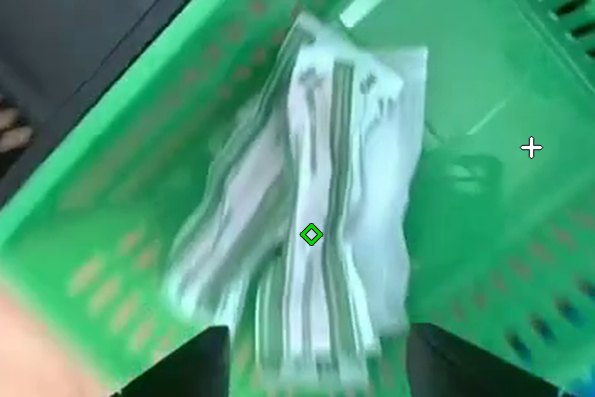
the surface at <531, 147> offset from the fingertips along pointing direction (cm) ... 6.0
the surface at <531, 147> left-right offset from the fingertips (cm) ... right: 6.5
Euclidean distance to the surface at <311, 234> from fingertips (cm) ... 3.8
